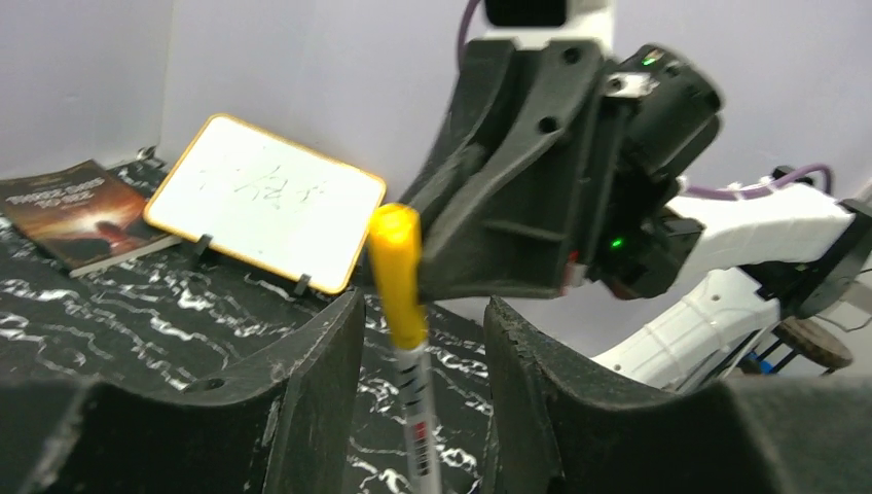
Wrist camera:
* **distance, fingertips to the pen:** 46 millimetres
